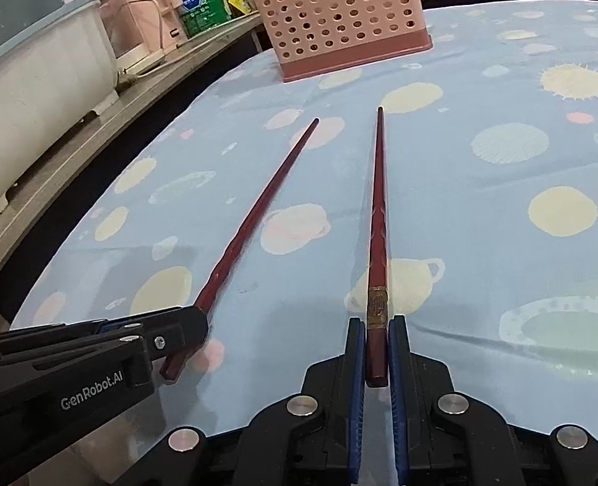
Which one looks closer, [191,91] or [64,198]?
[64,198]

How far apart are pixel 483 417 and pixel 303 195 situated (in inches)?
7.56

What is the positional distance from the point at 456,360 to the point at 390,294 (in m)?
0.044

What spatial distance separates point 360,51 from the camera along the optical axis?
39.1 cm

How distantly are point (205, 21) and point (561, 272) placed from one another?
959mm

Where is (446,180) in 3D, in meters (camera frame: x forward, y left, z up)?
(0.200, -0.081, 0.035)

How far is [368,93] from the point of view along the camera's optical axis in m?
0.326

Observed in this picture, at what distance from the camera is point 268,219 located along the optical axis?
0.789ft

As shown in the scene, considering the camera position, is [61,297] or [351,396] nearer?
[351,396]

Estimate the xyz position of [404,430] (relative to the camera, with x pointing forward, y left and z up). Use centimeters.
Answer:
(7.2, -2.1, -4.0)

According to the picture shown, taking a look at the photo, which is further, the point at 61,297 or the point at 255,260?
the point at 61,297

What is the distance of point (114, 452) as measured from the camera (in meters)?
0.158

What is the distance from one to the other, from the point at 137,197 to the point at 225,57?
42.3 centimetres

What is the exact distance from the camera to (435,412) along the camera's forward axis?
2.85 inches

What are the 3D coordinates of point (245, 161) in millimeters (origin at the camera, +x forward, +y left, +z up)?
(317, 47, 67)

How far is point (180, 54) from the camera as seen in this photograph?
0.659 m

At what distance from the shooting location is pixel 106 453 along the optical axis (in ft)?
0.523

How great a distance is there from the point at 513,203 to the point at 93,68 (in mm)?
577

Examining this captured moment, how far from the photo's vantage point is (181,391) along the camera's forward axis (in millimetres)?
170

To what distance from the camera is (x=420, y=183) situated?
0.206 meters

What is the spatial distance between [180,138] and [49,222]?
0.194 meters

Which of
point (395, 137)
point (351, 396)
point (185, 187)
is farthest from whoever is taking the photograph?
point (185, 187)

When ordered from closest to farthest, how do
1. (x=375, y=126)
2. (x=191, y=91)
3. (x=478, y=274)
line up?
(x=478, y=274) < (x=375, y=126) < (x=191, y=91)
